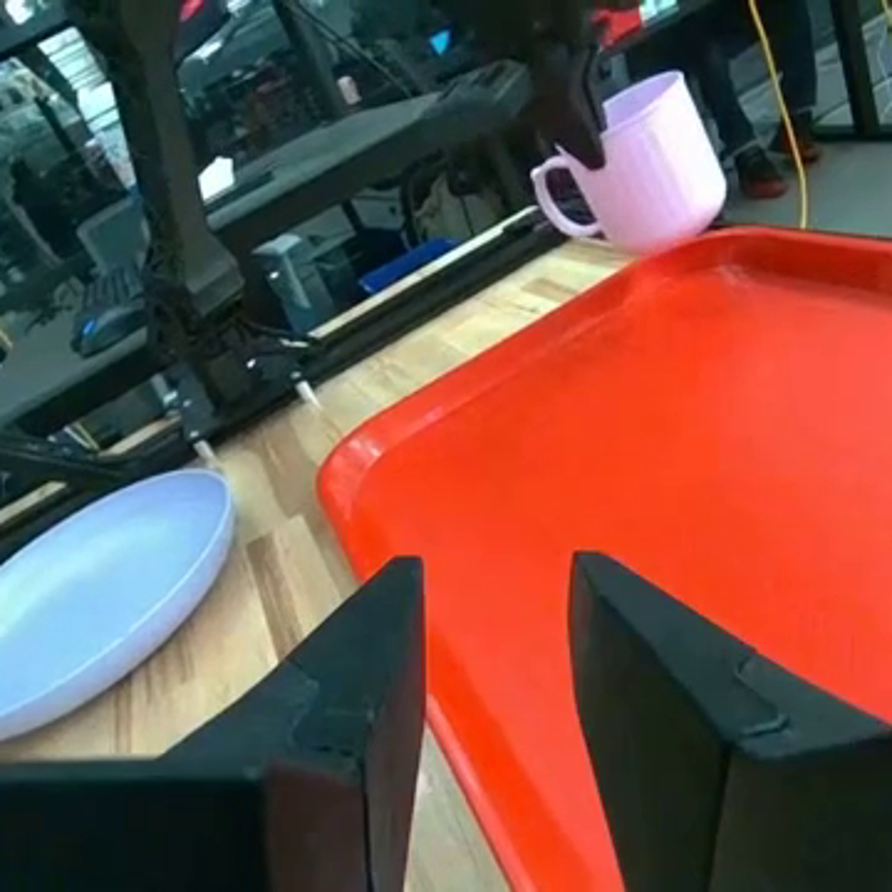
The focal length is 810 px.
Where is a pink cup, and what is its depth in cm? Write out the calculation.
Location: (657, 189)
Opposite edges: (544, 211), (708, 141)
Size in the image = √((708 - 544)² + (211 - 141)²) = 178 px
True size ≈ 11.0 cm
Depth = focal length × true size / size in the image = 810 × 11.0 / 178 = 50.1 cm
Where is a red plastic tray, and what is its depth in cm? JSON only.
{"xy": [856, 429], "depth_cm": 37.0}
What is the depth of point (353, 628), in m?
0.082
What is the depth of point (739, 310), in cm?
51.4
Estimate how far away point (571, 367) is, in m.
0.552
